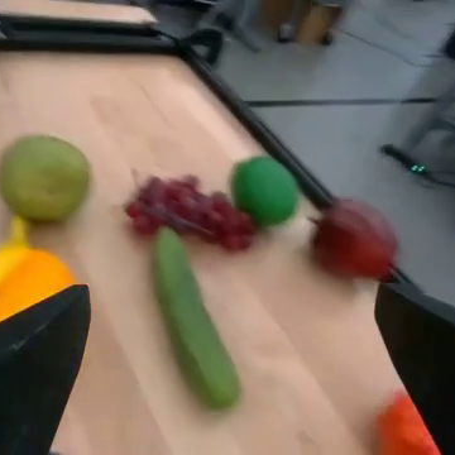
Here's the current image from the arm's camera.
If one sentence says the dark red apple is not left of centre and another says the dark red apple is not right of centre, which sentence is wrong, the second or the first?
The second
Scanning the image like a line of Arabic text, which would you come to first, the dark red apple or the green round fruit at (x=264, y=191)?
The dark red apple
